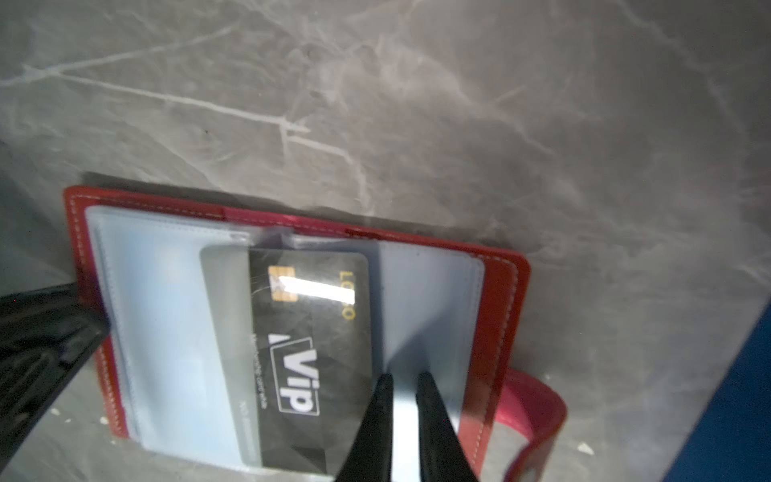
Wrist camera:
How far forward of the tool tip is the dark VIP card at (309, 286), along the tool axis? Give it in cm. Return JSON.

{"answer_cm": 0.9}

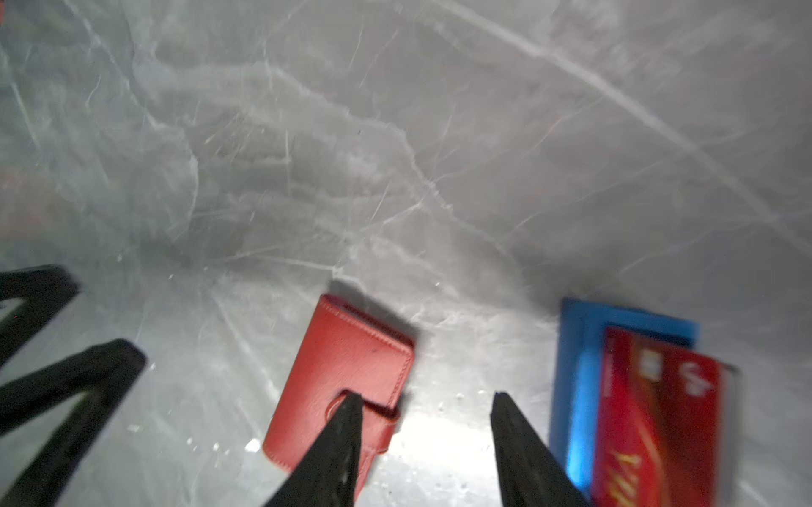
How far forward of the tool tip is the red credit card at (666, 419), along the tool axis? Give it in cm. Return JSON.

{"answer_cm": 1.0}

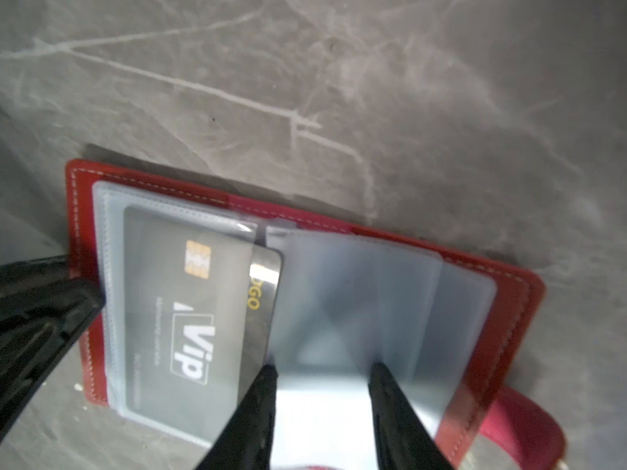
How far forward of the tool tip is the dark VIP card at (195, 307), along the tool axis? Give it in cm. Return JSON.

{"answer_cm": 1.1}

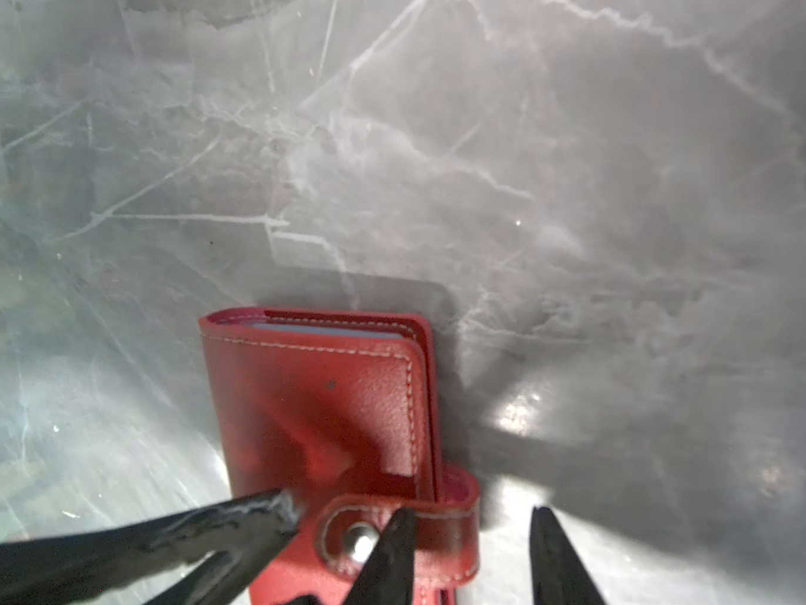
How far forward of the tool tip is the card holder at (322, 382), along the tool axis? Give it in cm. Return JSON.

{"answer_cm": 1.9}

